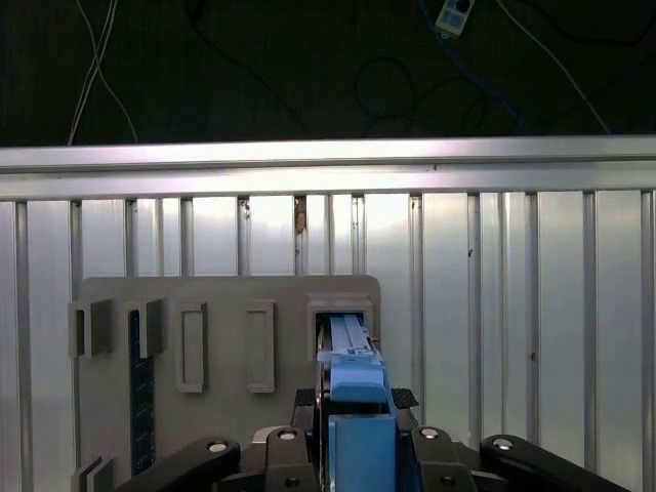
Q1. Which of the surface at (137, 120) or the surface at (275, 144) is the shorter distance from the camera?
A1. The surface at (275, 144).

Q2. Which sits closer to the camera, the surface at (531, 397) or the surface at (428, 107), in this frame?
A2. The surface at (531, 397).

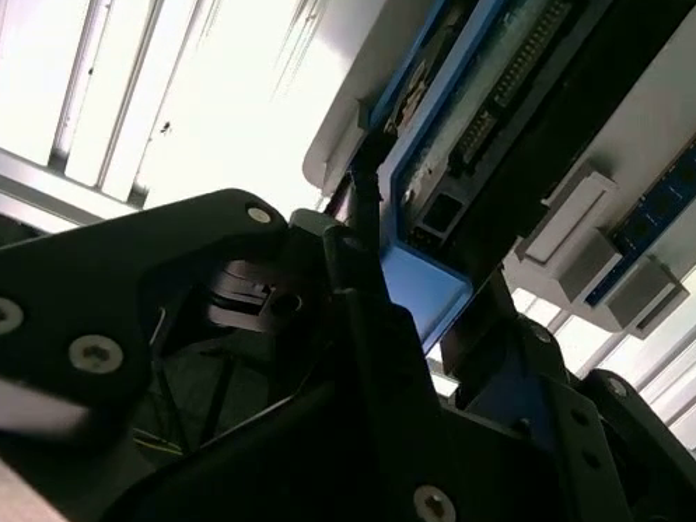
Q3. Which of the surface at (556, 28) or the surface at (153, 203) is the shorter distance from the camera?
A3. The surface at (556, 28).

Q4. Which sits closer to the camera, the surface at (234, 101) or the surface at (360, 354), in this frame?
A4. The surface at (360, 354).

